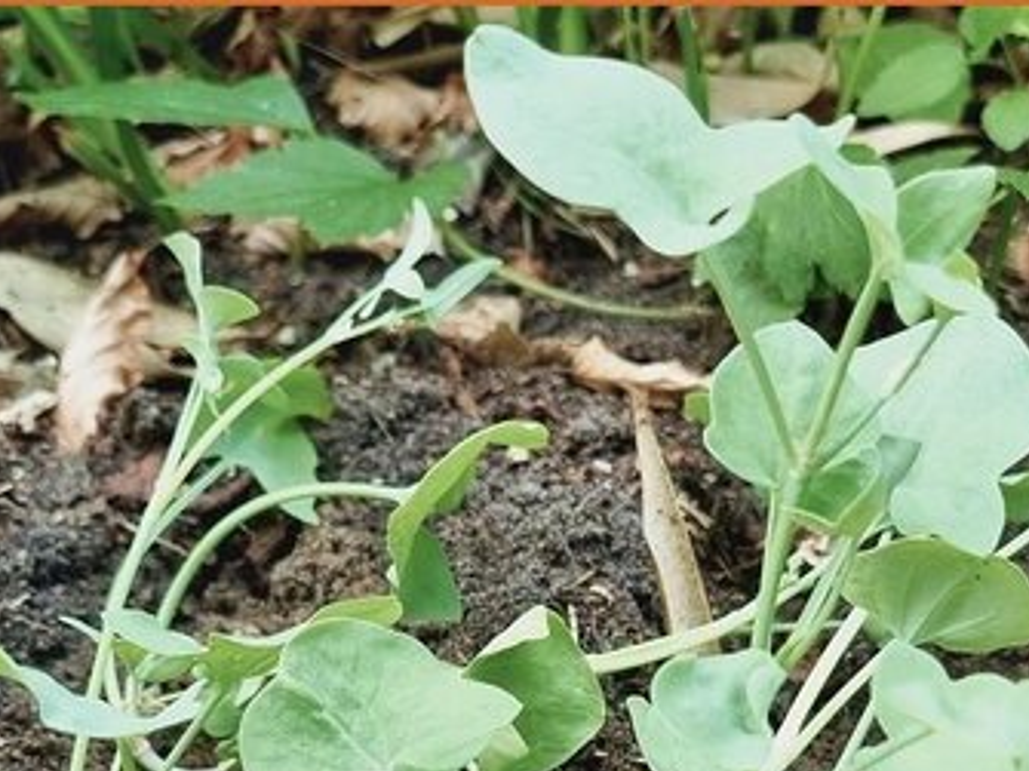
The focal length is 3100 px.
Seen from the camera, the rounded green leaf located at (625, 139) lies at a depth of 486mm.
